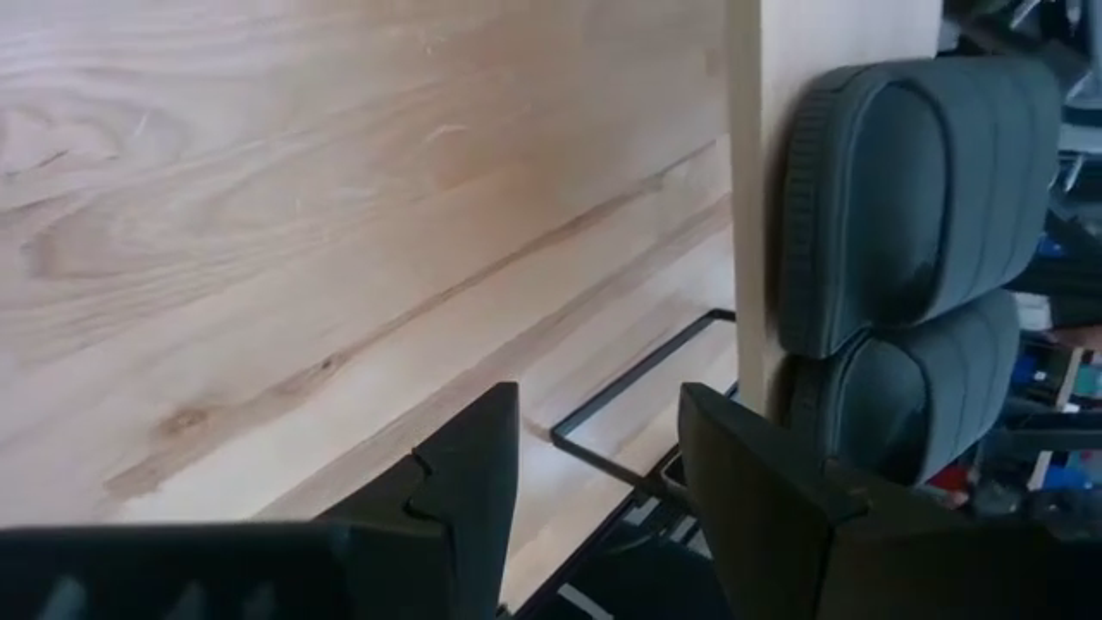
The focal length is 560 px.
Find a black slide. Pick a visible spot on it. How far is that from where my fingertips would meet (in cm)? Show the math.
Where the fingertips would meet: pixel (607, 412), depth ≈ 11.0 cm
Black slide: pixel (920, 169), depth ≈ 18.0 cm
Forward = object depth - fingertip depth = 18.0 - 11.0 = 7.0 cm
Right of the fingertips ≈ 10.8 cm
Down from the fingertips ≈ -6.6 cm
Straight-line distance = sqrt(forward^2 + right^2 + down^2) = sqrt(7.0^2 + 10.8^2 + (-6.6)^2) = 14.5 cm
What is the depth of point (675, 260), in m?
0.412
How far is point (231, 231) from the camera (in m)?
0.205
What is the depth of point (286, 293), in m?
0.224
